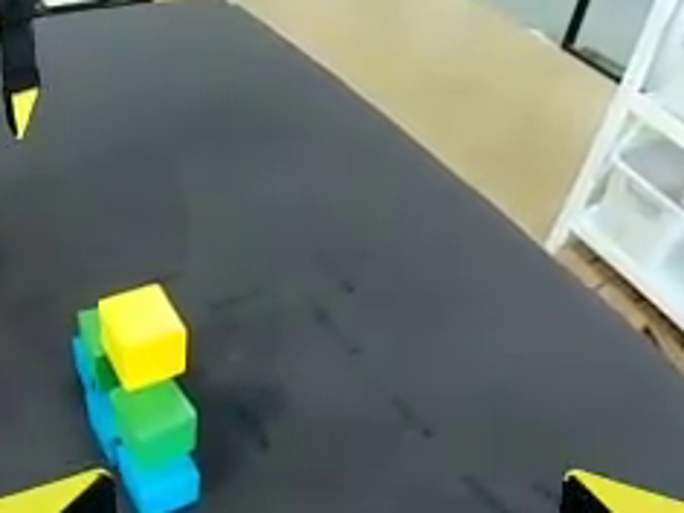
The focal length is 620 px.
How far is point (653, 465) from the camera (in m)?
0.36
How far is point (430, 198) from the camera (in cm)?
52.5
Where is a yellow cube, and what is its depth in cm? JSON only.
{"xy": [146, 337], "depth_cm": 24.1}
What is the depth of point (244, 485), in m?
0.29
